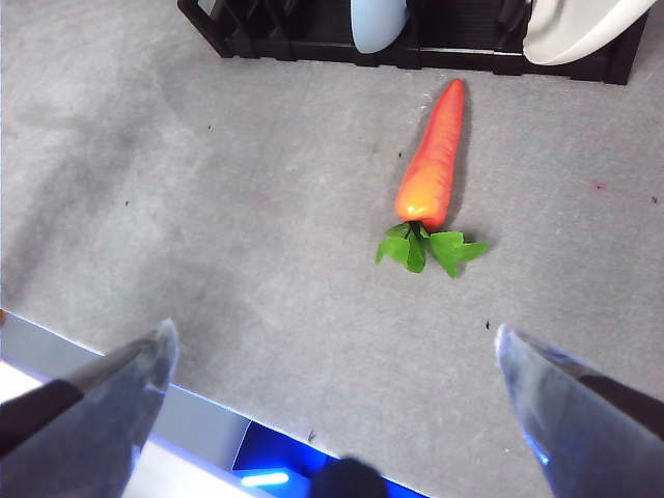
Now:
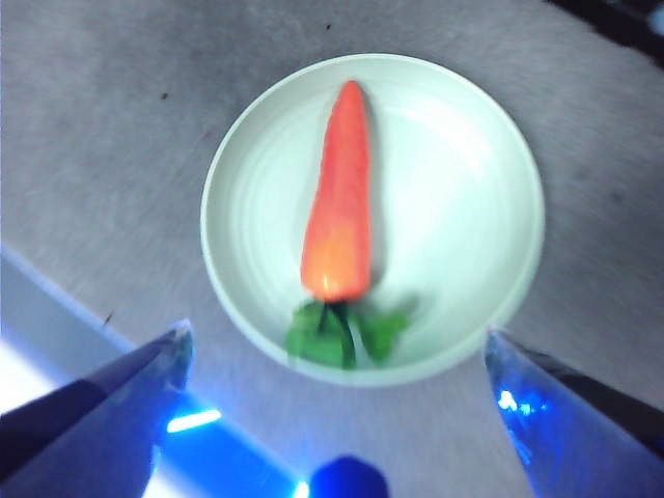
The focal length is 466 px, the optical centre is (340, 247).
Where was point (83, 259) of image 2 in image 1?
[97, 318]
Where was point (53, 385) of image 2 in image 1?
hidden
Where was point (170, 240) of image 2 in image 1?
[144, 287]
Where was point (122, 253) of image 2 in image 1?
[118, 305]
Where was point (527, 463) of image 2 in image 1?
on the gripper
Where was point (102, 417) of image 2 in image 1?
on the gripper
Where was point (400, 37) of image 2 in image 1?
[250, 116]
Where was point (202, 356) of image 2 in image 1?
[176, 352]
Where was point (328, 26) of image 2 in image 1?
[208, 127]
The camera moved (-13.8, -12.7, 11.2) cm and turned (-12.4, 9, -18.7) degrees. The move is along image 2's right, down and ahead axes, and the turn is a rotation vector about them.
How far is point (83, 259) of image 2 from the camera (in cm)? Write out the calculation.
Match in image 1: (97, 318)
Lens distortion: small
Corrected for the turn = (97, 318) rotated by (12.4, -9, 18.7) degrees = (-2, 116)
Parallax in y = 116 - 259 = -143 px
Pixels from centre = 116 - 247 = -131 px
Depth = (focal length * move down - pixels from centre * move ahead) / parallax = (466 * (-12.7) - (-131) * 11.2) / (-143) = (-5918.2 - (-1467.2)) / (-143) = -4451 / (-143) = 31.1 cm
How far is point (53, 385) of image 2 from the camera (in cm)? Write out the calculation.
Match in image 1: hidden, so can't triangulate
Depth: about 30.6 cm
